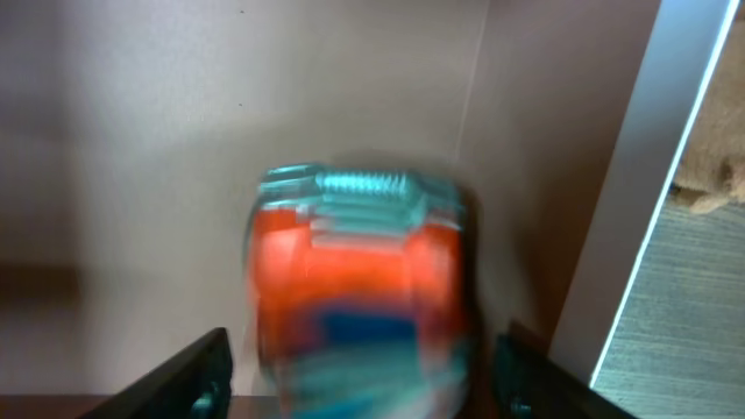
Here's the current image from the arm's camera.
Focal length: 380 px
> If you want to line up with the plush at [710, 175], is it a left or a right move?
Right.
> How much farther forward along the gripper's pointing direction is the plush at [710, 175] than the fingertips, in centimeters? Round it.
Approximately 5 centimeters.
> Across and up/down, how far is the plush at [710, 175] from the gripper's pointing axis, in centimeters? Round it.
Right by 12 centimeters, up by 3 centimeters.
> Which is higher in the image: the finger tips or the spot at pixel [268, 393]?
The finger tips.
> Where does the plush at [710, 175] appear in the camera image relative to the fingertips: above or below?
Above.
